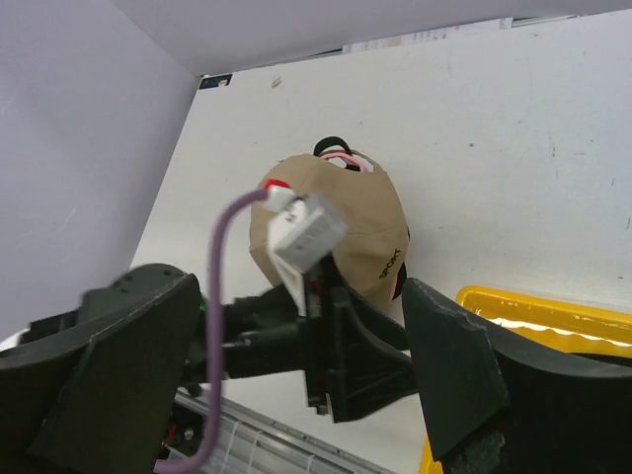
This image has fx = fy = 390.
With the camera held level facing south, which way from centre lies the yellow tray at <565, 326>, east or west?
west
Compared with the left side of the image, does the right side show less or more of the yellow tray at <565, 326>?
more
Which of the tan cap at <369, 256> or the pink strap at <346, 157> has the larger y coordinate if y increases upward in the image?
the pink strap
